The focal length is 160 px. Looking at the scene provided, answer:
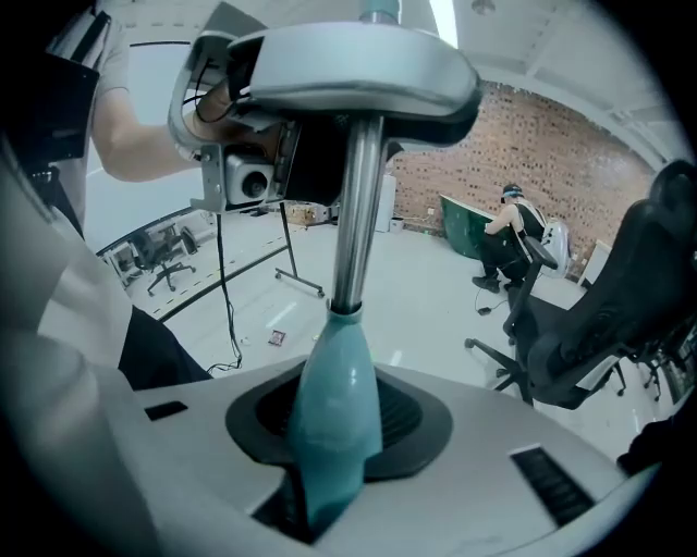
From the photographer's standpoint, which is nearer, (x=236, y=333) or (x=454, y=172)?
(x=236, y=333)

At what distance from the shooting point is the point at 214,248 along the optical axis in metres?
2.252

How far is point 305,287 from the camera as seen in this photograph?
139.2cm

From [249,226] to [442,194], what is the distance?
11.703 ft

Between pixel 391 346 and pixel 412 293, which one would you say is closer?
pixel 391 346

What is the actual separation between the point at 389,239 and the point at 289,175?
2292 mm

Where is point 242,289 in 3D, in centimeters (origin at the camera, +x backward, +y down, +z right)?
(-137.6, 11.7, -92.4)

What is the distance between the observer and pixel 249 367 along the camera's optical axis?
0.799 m

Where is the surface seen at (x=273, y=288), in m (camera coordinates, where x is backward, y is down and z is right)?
(-1.388, 0.103, -0.608)

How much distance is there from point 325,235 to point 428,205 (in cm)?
165.0

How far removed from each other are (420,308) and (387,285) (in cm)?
35.2

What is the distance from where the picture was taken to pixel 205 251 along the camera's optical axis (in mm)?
2184

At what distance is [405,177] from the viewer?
7.163 ft

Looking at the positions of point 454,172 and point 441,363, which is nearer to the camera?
point 441,363

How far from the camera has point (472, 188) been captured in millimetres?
1762

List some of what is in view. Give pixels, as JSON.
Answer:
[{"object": "shaft", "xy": [354, 207]}]

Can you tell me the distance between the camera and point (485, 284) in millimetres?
1320

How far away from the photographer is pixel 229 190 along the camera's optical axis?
0.083m
